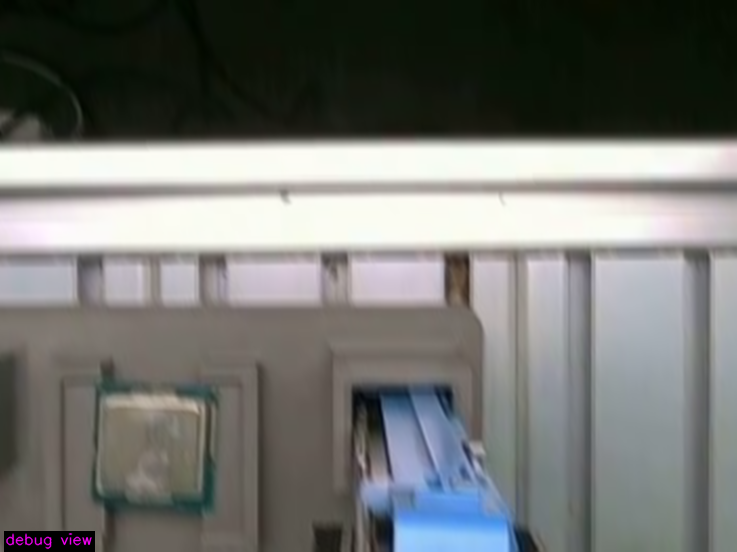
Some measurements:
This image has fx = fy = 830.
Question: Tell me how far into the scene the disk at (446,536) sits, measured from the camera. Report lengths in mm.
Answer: 132

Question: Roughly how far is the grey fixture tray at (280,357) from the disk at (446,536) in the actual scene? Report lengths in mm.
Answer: 140

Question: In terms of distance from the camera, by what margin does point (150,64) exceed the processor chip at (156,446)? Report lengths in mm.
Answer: 838

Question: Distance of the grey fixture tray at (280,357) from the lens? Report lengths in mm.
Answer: 265

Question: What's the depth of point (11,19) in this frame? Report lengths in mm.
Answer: 1091

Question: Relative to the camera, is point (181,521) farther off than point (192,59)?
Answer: No

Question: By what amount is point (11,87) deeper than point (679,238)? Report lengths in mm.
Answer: 822

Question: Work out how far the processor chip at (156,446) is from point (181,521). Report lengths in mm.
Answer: 30

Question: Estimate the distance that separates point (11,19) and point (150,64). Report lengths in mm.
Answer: 194

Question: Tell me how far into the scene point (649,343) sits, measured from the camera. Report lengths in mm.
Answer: 275

